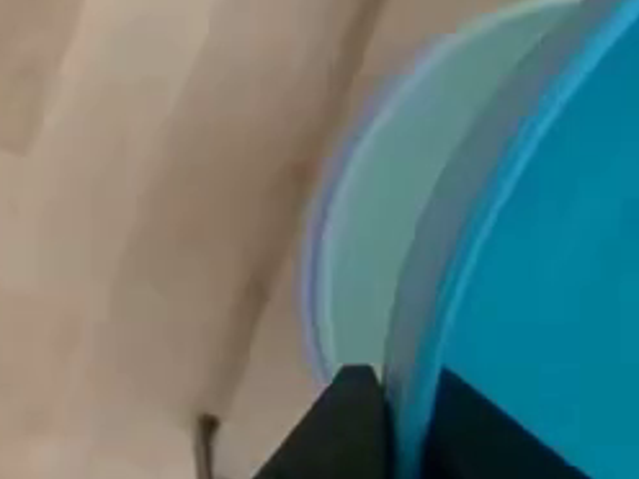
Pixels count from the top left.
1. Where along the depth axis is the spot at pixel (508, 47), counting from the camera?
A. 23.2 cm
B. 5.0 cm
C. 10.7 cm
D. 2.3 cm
A
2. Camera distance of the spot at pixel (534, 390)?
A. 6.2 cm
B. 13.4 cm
B
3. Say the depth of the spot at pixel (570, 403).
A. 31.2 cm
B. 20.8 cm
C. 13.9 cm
C
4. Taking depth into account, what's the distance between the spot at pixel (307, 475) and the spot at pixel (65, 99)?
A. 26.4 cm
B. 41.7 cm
A
